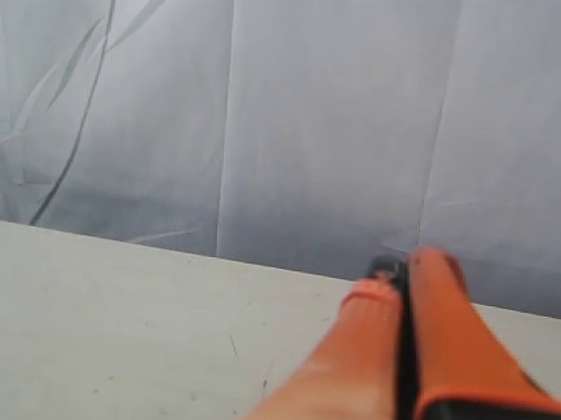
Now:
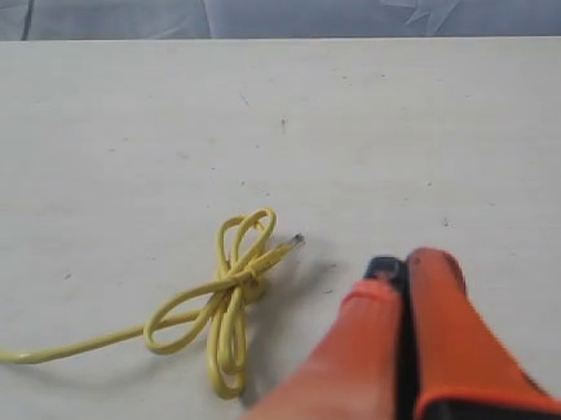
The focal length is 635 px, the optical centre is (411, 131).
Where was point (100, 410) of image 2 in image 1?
out of view
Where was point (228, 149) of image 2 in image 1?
[204, 409]
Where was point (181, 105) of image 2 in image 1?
[171, 340]
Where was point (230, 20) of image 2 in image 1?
[239, 232]
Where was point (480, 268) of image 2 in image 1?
out of view
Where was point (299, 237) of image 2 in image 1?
out of view
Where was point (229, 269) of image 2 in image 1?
out of view
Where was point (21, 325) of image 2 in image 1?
out of view
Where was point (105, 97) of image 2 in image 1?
[101, 316]
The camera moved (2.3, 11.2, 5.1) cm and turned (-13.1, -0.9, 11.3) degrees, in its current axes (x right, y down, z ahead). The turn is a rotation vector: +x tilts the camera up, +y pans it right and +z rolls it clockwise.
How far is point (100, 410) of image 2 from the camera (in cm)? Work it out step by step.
In image 1: out of view, so can't triangulate
Depth ≈ 30.6 cm
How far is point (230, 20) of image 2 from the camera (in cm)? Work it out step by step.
In image 1: (239, 232)
Lens distortion: small
Without the rotation = (239, 232) rotated by (13.1, 0.9, -11.3) degrees = (261, 117)
Shift in y = 117 - 20 = 97 px
Pixels from centre = 117 - 131 = -14 px
Depth = (focal length · move down - pixels from centre · move ahead) / shift = (635 · 11.2 - (-14) · 5.1) / 97 = (7112 - (-71.4)) / 97 = 7183.4 / 97 = 74.1 cm
